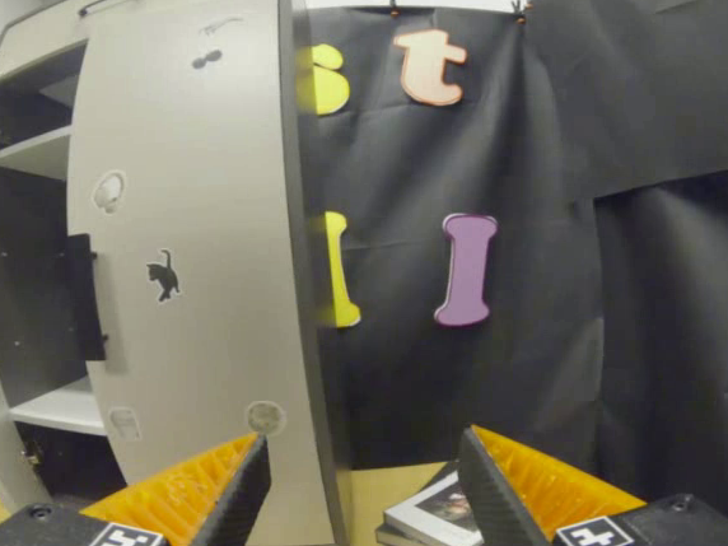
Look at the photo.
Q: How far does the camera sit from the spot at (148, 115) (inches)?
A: The camera is 16.0 inches from the spot at (148, 115).
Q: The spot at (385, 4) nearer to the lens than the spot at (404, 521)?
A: No.
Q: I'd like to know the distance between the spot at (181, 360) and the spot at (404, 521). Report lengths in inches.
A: About 16.2 inches.
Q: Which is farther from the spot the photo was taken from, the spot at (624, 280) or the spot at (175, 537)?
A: The spot at (624, 280) is more distant.
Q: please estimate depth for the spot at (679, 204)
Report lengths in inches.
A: About 21.7 inches from the camera.
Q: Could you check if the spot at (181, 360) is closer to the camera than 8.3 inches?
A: No.
